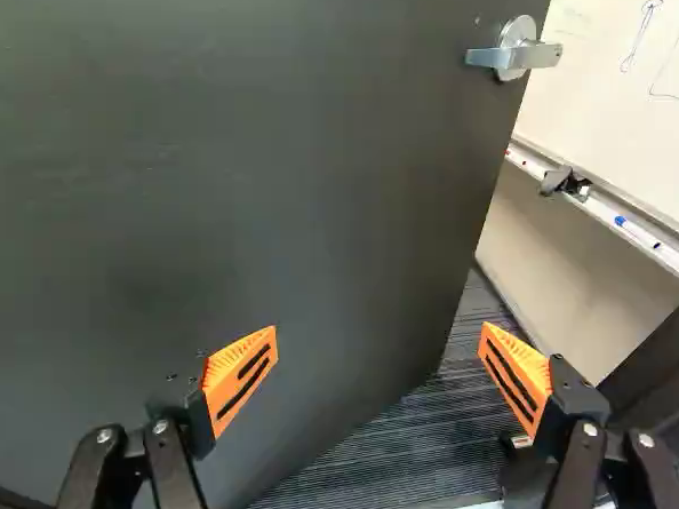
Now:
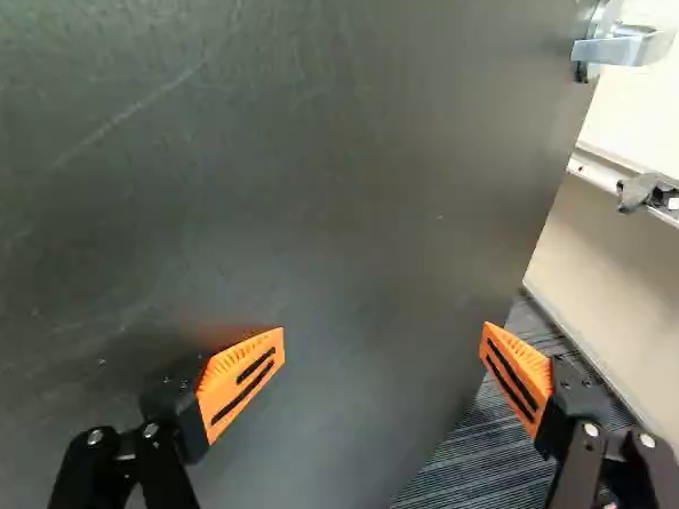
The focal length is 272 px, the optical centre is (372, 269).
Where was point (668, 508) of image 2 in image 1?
on the gripper
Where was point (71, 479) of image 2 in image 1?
on the gripper
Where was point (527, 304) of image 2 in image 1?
[488, 288]
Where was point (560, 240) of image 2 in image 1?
[519, 231]
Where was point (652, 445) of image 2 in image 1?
on the gripper
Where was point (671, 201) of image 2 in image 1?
[582, 189]
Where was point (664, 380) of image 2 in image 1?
[583, 349]
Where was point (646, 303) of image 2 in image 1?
[574, 283]
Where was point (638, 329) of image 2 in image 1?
[567, 306]
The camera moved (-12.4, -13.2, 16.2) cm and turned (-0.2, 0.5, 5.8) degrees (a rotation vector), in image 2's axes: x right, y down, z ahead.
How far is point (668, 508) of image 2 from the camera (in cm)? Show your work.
Same point in image 1: it moves with the camera, so can't triangulate
Depth: about 7.5 cm
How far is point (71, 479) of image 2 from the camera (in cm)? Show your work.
Same point in image 1: it moves with the camera, so can't triangulate
Depth: about 8.3 cm
